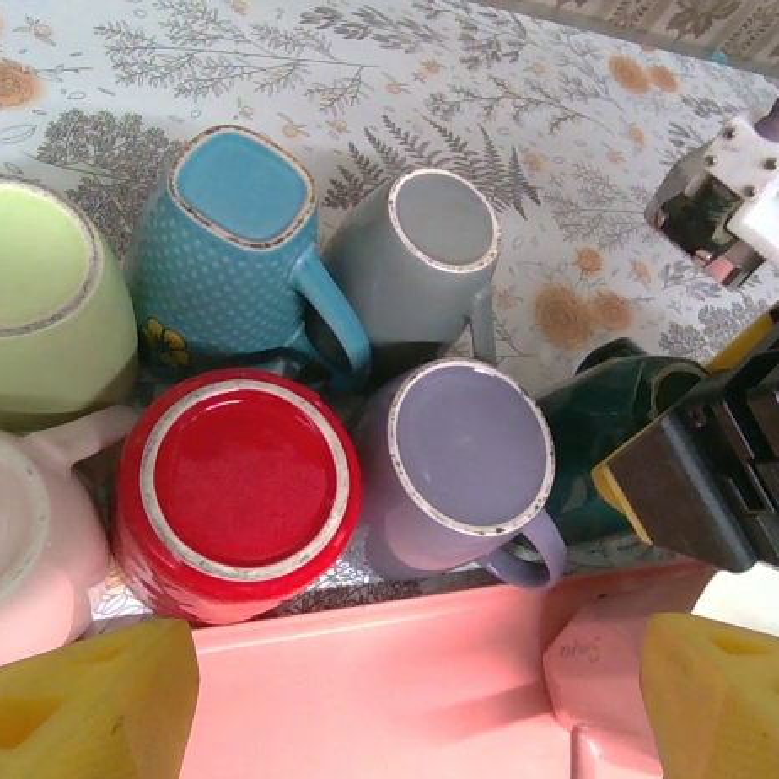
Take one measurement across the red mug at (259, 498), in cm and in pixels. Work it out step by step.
True size ≈ 7.8 cm
Edges: (119, 489), (358, 505)
Size in pixels = √((358 − 119)² + (505 − 489)²) = 240 px
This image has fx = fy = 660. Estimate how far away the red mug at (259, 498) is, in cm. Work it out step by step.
Depth = focal length × true size ÷ size in pixels = 660 × 7.8 ÷ 240 = 21.4 cm
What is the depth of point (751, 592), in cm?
25.4
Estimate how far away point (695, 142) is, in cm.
54.5
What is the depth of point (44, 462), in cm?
18.9
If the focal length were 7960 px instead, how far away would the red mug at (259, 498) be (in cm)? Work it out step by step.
Depth = focal length × true size ÷ size in pixels = 7960 × 7.8 ÷ 240 = 258.7 cm
